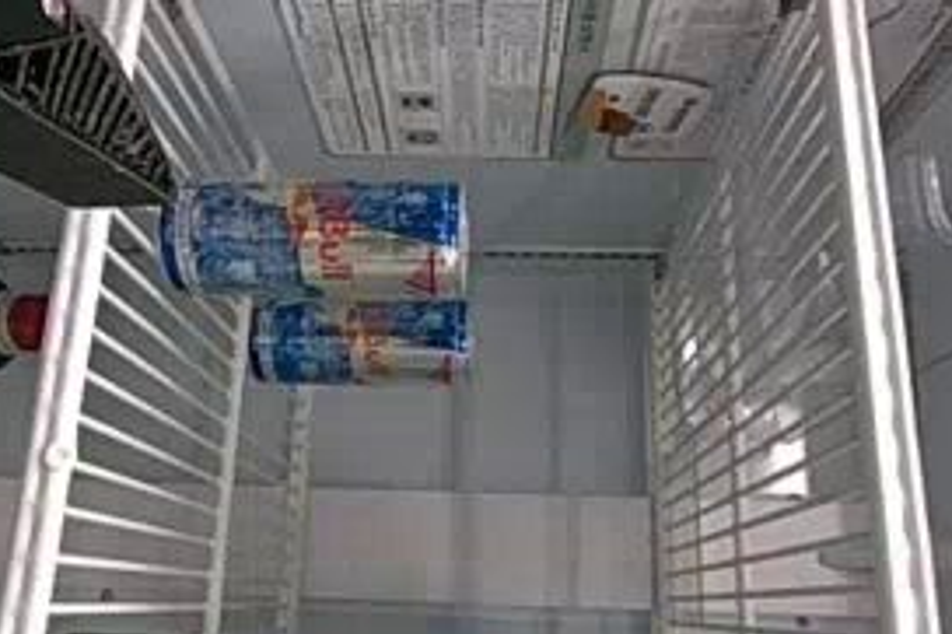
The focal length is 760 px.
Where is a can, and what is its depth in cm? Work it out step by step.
Location: (351, 239)
Edges: (162, 241), (463, 241)
Size in pixels = 463 - 162 = 301 px
Real size ≈ 12.9 cm
Distance = focal length · real size / size in pixels = 760 · 12.9 / 301 = 32.6 cm
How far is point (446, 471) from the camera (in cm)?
61.0
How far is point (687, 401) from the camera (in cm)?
53.5
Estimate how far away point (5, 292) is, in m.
0.50
